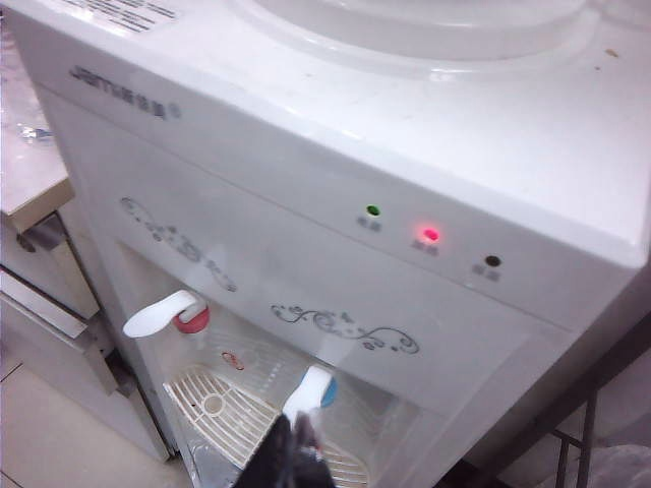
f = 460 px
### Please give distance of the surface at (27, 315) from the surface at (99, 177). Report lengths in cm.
38.6 centimetres

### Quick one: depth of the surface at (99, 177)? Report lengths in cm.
26.7 centimetres

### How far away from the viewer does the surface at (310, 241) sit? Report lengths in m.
0.205 metres

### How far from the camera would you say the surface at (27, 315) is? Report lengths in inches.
21.8 inches

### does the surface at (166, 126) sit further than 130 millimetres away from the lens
yes

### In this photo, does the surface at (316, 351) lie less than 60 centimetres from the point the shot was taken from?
yes

